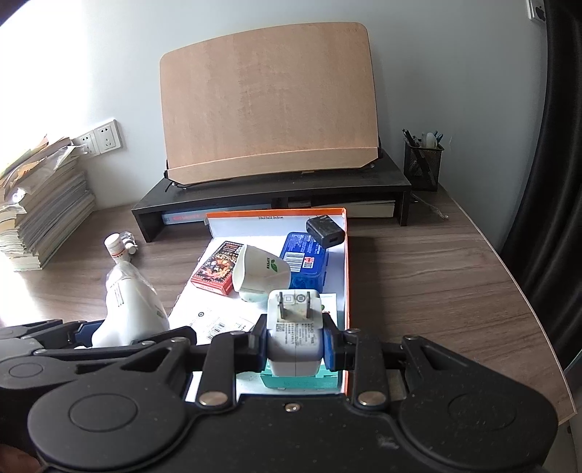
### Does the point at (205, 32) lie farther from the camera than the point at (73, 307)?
Yes

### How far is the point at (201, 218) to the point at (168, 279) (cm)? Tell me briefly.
About 16.3 cm.

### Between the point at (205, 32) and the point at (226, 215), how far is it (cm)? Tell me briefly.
Estimated: 41.5 cm.

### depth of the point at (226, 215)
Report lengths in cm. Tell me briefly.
Looks like 42.7 cm.

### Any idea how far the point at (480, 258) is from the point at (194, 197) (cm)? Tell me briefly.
roughly 47.3 cm

